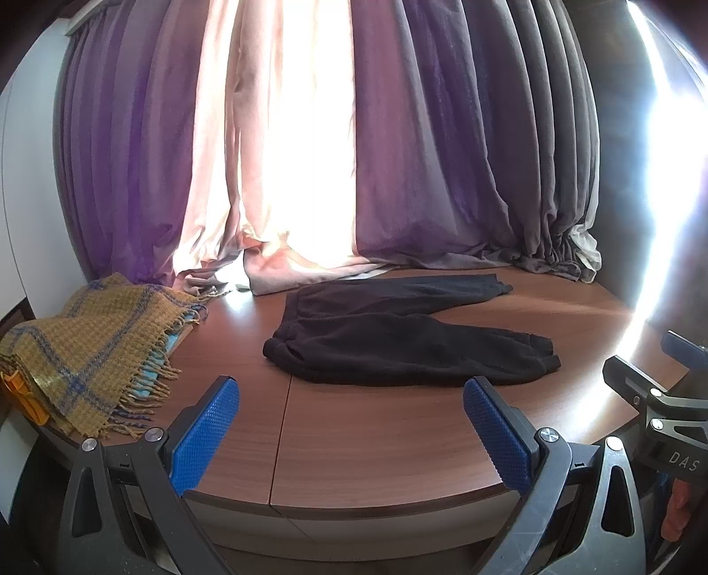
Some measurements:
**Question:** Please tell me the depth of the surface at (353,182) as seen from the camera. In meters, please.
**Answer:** It's about 0.669 meters away.

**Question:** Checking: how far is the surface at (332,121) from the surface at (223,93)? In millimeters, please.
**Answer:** Best guess: 282 millimeters.

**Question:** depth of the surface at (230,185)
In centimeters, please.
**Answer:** 53.7 centimeters, roughly.

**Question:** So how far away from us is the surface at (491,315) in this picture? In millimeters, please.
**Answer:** Roughly 540 millimeters.

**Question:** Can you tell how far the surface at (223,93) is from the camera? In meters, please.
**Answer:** 0.445 meters.

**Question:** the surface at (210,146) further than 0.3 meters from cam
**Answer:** Yes

